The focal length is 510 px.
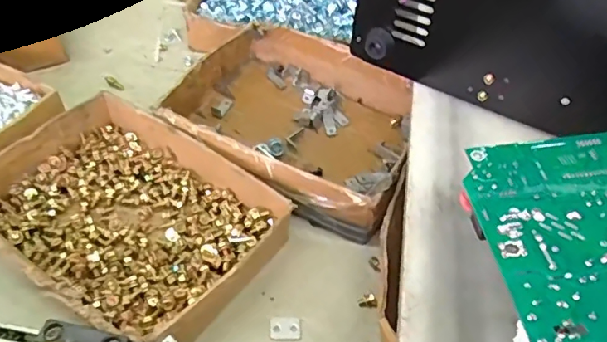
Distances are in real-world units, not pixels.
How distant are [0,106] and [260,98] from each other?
236 mm

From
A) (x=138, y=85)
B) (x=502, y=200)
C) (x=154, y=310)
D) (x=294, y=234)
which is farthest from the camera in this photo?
(x=138, y=85)

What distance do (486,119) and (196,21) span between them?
1.053 feet

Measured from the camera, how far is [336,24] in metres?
0.570

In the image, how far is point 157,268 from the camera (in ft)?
1.232

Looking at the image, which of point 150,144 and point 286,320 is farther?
point 150,144

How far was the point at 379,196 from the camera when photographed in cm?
38.9

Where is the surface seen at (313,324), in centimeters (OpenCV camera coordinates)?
(0.8, 11.1, 37.3)

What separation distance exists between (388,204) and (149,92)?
0.945ft

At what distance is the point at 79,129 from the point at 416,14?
0.985 feet

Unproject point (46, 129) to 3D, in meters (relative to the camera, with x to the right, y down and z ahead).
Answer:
(-0.212, -0.034, 0.423)

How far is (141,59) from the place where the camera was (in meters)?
0.576

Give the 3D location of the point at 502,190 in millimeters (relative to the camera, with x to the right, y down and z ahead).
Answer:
(114, 11, 294)

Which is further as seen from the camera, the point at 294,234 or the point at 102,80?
the point at 102,80

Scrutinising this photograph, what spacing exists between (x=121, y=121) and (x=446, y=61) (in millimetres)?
292

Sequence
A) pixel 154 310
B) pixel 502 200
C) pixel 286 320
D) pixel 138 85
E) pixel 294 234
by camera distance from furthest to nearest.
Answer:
pixel 138 85, pixel 294 234, pixel 286 320, pixel 154 310, pixel 502 200

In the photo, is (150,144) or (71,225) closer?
(71,225)

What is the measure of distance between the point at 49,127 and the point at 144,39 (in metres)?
0.209

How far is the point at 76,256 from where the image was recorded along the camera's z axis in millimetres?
379

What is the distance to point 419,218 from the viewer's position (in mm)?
348

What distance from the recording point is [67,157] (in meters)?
0.442

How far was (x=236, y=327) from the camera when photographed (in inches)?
14.72

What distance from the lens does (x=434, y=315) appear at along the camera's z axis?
0.298m
